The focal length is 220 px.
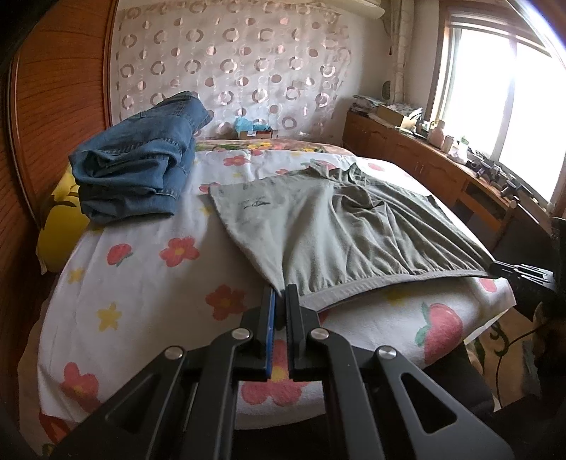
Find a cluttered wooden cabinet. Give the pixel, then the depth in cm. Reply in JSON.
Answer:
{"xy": [442, 156], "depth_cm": 108.8}

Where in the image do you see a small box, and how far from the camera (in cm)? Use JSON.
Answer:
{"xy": [255, 133], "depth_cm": 177.4}

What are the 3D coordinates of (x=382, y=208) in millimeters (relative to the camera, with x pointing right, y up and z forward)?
(154, 40, 305)

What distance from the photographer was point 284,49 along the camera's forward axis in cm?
143.8

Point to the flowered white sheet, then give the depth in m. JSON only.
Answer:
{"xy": [149, 269], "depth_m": 0.188}

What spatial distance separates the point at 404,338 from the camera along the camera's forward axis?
0.158m

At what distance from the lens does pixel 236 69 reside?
149.2 cm

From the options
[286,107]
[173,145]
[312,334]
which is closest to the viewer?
[312,334]

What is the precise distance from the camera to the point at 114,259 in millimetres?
187

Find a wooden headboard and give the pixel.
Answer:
(53,106)

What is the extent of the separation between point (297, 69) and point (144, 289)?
2.152m

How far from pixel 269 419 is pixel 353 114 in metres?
2.399

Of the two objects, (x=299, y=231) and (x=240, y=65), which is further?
(x=240, y=65)

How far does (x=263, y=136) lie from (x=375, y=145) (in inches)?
39.96

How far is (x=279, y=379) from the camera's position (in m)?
0.128

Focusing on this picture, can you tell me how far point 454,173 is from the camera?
40.39 inches

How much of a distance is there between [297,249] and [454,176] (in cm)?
140.9

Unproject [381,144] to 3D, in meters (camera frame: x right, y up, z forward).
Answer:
(0.879, 0.802, 1.656)

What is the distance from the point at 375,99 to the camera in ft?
5.881

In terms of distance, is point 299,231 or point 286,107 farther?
point 286,107

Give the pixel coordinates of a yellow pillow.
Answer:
(64, 219)

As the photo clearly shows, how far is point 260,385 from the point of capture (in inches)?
4.85
